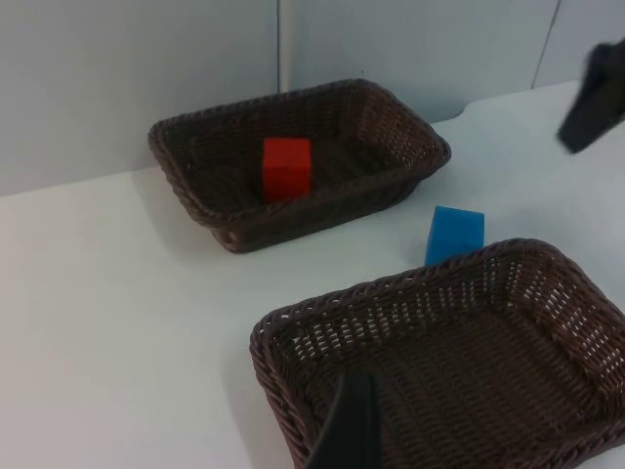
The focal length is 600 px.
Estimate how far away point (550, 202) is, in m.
0.697
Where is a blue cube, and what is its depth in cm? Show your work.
Location: (456, 232)
Opposite edges: (429, 235), (483, 243)
Size in the image = √((483 − 429)² + (243 − 235)²) = 55 px
True size ≈ 5.1 cm
Depth = focal length × true size / size in the image = 600 × 5.1 / 55 = 55.6 cm
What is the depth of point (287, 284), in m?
0.583
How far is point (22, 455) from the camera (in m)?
0.446
